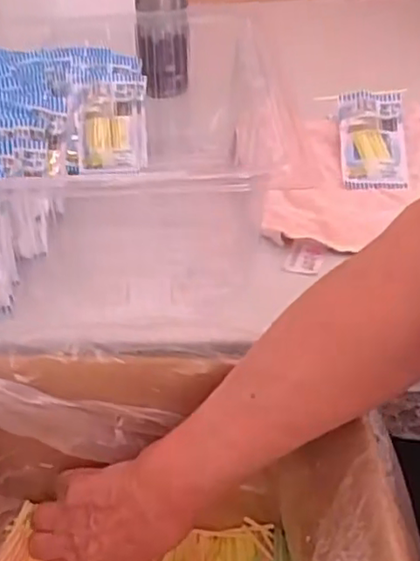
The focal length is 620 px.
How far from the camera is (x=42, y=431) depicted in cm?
40.1

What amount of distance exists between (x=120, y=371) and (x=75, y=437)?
2.35 inches

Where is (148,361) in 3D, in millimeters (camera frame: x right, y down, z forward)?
(-40, 53, 399)

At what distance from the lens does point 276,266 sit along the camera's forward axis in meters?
0.534

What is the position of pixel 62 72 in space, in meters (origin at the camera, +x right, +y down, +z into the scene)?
(-0.159, -0.220, 0.673)

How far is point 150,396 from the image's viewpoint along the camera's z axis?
0.413m

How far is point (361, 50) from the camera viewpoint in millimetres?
1511

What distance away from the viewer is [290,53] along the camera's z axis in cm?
147.7

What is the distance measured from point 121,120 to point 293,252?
0.836ft

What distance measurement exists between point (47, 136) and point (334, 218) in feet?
0.896

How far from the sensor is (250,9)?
4.389 ft

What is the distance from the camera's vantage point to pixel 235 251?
54.8cm

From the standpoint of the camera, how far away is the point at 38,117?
0.574m

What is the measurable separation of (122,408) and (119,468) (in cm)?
4.4

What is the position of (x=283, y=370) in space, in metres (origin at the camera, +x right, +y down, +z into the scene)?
(0.040, 0.050, 0.338)

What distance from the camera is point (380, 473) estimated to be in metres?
0.338

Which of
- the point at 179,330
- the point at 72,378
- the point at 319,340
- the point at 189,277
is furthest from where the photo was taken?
the point at 189,277

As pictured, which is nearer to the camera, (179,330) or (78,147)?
(179,330)

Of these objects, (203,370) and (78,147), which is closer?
(203,370)

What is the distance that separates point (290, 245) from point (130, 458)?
0.758 ft

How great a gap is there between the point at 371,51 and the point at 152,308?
123.4 centimetres

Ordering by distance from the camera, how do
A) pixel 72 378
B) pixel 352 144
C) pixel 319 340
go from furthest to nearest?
1. pixel 352 144
2. pixel 72 378
3. pixel 319 340

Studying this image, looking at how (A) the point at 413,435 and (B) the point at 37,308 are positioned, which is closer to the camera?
(B) the point at 37,308
